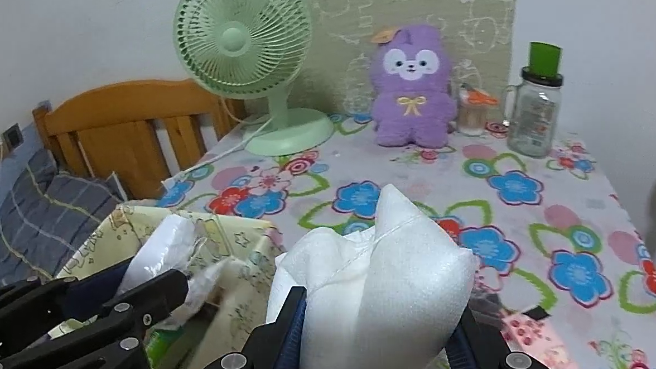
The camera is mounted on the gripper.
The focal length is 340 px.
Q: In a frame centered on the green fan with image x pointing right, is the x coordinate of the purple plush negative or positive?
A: positive
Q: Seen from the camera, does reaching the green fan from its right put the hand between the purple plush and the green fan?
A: yes
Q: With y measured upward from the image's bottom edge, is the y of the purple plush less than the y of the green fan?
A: yes
